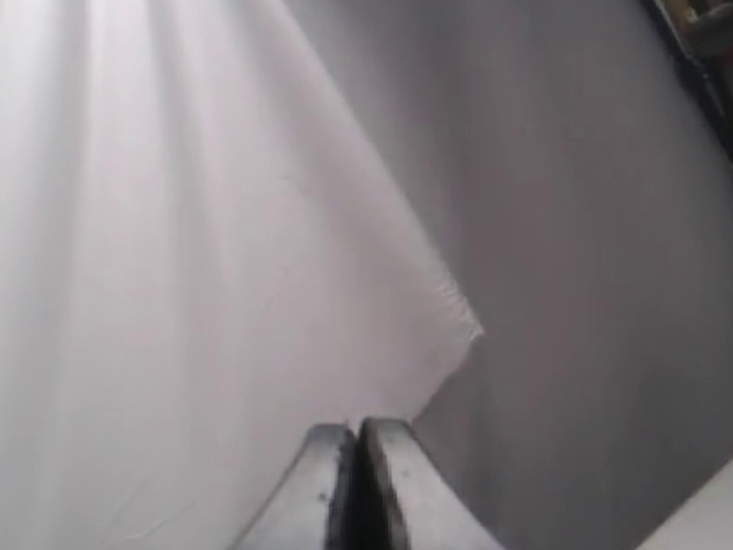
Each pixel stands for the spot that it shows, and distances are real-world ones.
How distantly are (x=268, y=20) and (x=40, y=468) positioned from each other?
0.49m

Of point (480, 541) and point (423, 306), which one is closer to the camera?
point (480, 541)

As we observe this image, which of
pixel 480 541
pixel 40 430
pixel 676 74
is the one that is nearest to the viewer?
pixel 480 541

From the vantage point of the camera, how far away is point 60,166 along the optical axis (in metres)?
0.85

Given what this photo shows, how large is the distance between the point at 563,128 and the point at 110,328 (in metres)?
0.53

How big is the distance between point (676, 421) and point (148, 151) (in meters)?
0.63

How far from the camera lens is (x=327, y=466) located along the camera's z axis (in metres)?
0.10

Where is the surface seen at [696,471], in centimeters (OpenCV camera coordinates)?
(36.2, 21.6, 98.3)

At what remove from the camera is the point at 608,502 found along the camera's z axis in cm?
94.5

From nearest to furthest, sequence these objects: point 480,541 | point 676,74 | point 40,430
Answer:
point 480,541
point 40,430
point 676,74

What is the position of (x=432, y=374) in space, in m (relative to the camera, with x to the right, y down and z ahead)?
(0.067, 0.102, 0.902)

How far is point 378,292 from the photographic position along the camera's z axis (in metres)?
0.90

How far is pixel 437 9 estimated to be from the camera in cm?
97.7

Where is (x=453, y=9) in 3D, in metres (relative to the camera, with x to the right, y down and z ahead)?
(0.095, -0.291, 0.980)

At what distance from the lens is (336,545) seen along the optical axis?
8.4cm

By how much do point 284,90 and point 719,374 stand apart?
57.2 centimetres

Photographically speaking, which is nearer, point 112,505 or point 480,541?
point 480,541

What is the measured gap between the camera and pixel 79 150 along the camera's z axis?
85.8 centimetres

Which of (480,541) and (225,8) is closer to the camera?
(480,541)

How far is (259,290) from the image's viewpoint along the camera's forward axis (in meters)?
0.88

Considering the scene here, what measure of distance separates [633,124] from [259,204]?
1.406 ft

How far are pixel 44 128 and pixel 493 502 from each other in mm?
580

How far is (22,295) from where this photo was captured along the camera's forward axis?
0.81m
